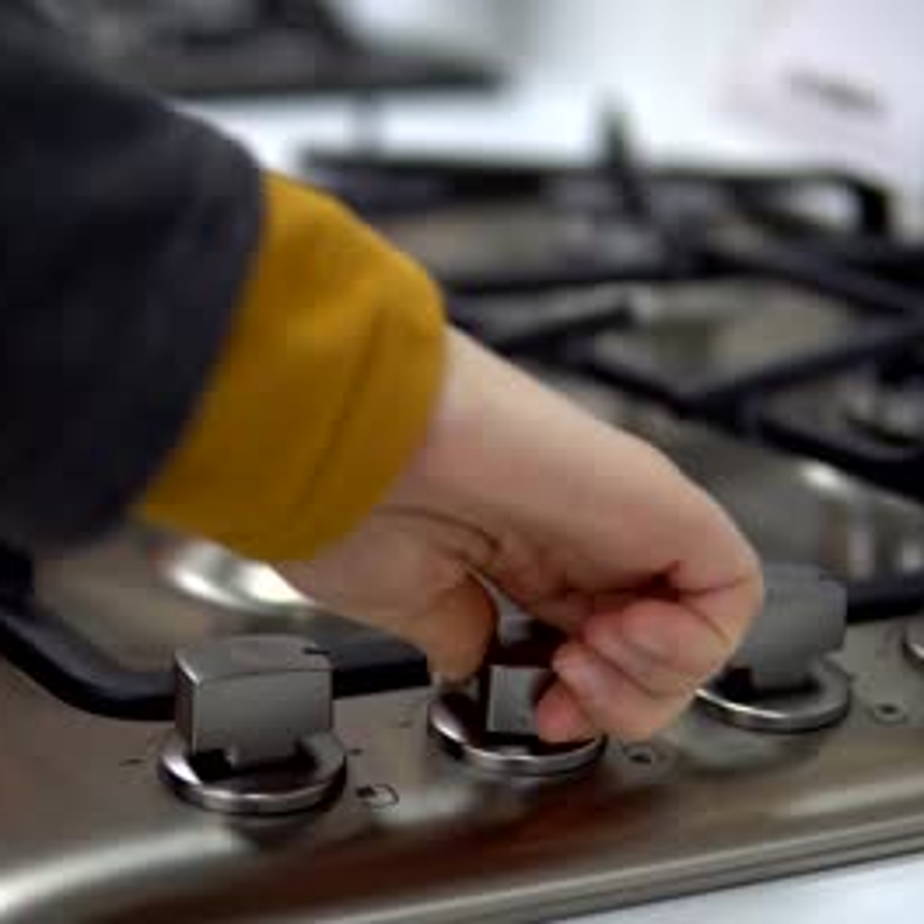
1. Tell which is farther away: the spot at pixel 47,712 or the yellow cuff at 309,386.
It would be the spot at pixel 47,712.
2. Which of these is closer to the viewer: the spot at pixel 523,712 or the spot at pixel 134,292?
Looks like the spot at pixel 134,292.
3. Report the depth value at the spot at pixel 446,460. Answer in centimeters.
The spot at pixel 446,460 sits about 76.8 cm away.
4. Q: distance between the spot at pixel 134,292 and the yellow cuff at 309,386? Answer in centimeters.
~5.0 cm
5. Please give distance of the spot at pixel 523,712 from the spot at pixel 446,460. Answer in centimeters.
Around 9.7 cm.
